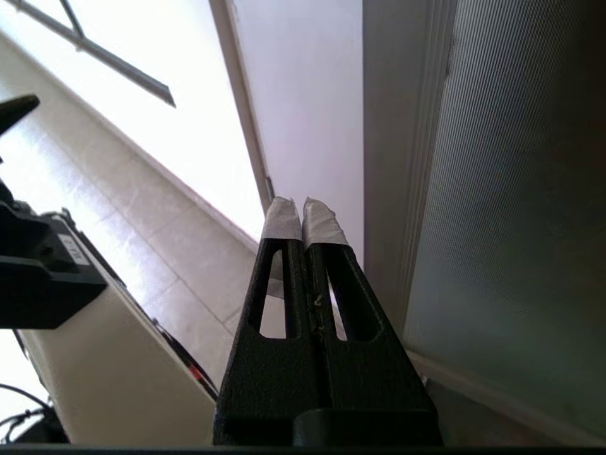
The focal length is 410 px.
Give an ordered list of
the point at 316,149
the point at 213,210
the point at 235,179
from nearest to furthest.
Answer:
the point at 316,149 → the point at 235,179 → the point at 213,210

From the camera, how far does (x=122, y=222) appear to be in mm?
1884

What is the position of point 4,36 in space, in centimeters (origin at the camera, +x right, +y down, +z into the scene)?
(-262.8, -168.3, 335.5)

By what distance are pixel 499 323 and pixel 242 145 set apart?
2.772 ft

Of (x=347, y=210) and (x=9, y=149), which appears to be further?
(x=9, y=149)

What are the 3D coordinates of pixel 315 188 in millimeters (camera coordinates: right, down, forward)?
(30, -102, 1075)

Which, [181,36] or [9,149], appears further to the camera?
[9,149]

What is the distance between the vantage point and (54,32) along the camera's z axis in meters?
2.176

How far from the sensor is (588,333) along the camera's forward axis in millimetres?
437

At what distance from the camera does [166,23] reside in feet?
3.421

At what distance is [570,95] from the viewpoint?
347 mm

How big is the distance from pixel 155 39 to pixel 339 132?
662 millimetres

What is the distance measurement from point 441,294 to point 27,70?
369.4 centimetres

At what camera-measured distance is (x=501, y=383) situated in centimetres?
60.8

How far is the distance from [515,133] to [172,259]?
1.539m

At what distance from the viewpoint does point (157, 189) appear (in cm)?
199.7

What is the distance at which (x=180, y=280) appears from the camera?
1621 millimetres

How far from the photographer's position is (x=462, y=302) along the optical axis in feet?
1.804

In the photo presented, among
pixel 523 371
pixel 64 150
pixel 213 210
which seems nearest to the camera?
pixel 523 371

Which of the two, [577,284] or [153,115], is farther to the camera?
[153,115]

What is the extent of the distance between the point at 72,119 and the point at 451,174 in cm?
279.0

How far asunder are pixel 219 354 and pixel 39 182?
63.64 inches

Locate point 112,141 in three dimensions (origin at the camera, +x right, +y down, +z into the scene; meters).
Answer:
(-1.125, -0.506, 2.322)
